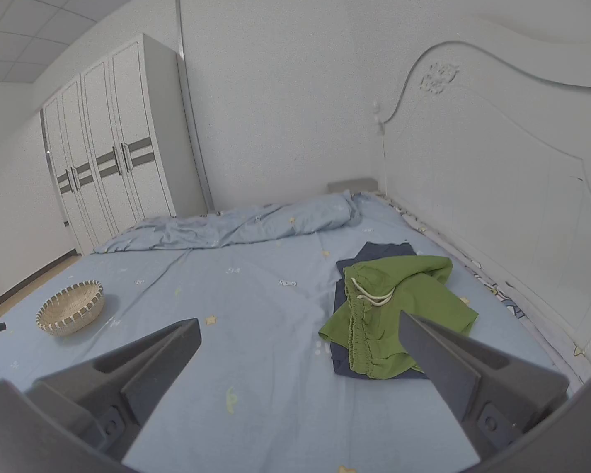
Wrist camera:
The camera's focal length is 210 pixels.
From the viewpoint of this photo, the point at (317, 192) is 189.8 cm away.
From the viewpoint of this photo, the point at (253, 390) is 33.6 cm away.
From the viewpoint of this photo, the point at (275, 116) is 165.5 cm away.
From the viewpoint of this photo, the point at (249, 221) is 101.9 cm away.
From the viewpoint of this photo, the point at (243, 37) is 135.9 cm away.
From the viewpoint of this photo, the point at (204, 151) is 180.3 cm away.
